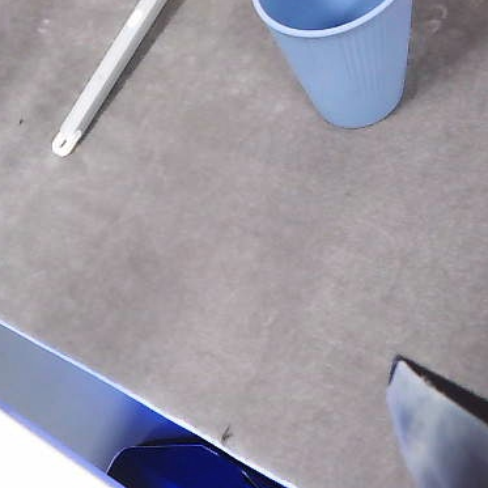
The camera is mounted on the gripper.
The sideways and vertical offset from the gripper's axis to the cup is 3.5 inches to the right and 3.4 inches up.
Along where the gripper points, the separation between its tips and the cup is 10.8 inches.
